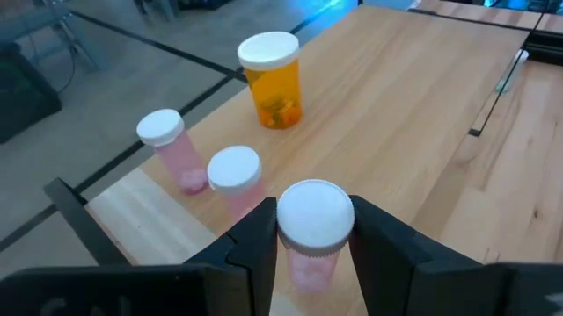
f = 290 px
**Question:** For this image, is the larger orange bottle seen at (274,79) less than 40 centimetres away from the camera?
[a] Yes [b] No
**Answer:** a

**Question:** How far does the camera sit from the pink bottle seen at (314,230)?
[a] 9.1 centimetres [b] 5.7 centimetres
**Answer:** a

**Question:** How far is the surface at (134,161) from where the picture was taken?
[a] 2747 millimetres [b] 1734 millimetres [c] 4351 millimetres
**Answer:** b

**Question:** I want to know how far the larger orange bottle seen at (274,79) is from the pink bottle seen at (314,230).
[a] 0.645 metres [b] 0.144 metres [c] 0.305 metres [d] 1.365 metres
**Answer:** b

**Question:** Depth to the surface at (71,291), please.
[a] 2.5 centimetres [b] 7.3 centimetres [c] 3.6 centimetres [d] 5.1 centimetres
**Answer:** c

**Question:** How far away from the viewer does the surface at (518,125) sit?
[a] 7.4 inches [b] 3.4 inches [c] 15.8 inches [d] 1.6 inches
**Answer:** c

